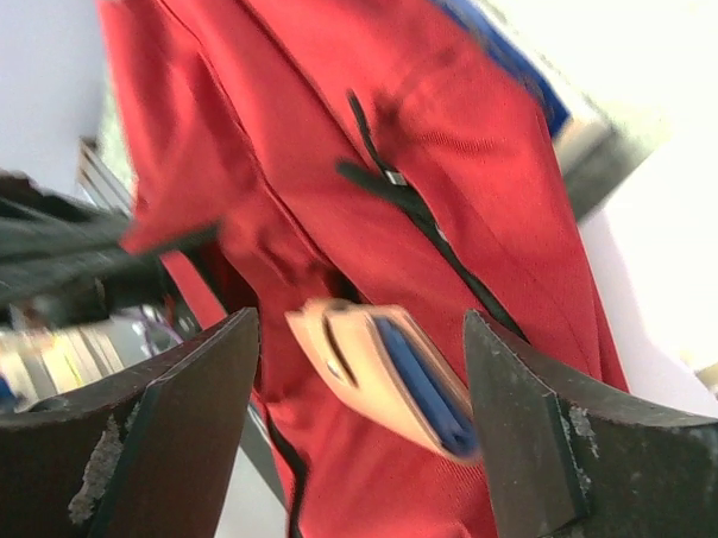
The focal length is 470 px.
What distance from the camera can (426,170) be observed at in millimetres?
184

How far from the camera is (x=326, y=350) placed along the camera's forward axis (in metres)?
0.226

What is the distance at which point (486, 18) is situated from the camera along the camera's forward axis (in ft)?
0.757

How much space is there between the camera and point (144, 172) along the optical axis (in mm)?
212

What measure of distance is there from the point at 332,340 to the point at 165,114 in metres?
0.129

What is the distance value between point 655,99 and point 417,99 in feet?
0.368

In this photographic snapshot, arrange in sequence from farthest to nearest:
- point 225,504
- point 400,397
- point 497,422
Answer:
point 225,504 → point 400,397 → point 497,422

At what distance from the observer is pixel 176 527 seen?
9.0cm

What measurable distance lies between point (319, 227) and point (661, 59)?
0.168 meters

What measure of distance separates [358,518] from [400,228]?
15.2cm

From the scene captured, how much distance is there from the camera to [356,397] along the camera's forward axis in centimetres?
23.4

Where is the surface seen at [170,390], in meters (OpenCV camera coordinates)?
(-0.035, 0.022, 0.087)

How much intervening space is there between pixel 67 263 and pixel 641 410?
20.4cm

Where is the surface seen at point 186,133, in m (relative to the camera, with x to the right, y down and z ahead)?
(-0.075, -0.059, 0.203)

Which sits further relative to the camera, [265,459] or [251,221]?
[265,459]

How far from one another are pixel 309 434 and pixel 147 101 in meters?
0.252

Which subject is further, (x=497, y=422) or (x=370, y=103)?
(x=370, y=103)

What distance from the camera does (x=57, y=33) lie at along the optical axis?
59.9 centimetres

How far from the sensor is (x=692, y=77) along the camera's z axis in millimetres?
191

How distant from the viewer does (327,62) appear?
0.649 feet

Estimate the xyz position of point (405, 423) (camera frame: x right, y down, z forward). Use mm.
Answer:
(19, 63, 191)

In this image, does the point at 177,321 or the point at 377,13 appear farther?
the point at 177,321

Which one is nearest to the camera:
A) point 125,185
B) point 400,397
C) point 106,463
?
point 106,463
